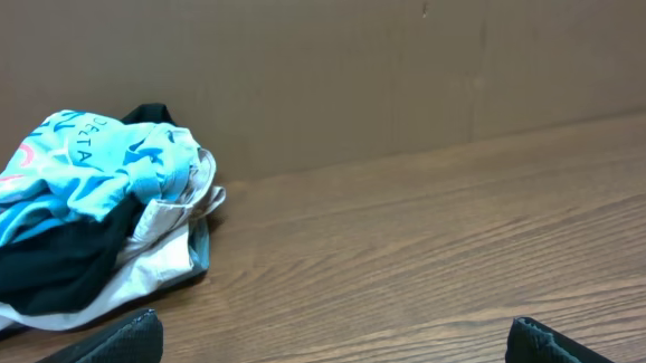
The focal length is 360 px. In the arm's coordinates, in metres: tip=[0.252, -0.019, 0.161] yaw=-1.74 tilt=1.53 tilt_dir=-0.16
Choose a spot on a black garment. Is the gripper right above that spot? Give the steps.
Black garment: at (44, 274)
Going straight down, the gripper lands: below the picture
Gap right in the picture ≈ -0.265 m
Gap up in the picture ≈ 0.174 m
Picture right, in the arm's axes = (cos(yaw), sin(yaw)) = (cos(-1.74), sin(-1.74)) = (-0.168, -0.986)
Picture up, in the arm's axes = (-sin(yaw), cos(yaw)) = (0.986, -0.168)
Move = gap right · picture right + gap up · picture up = -0.265 · (-0.168, -0.986) + 0.174 · (0.986, -0.168) = (0.216, 0.232) m
Goal = tip + move = (0.252, -0.019) + (0.216, 0.232) = (0.468, 0.213) m
Length of the move = √(0.216² + 0.232²) = 0.317 m
Lined up (within 0.02 m)? 0.317 ≥ 0.02, so no
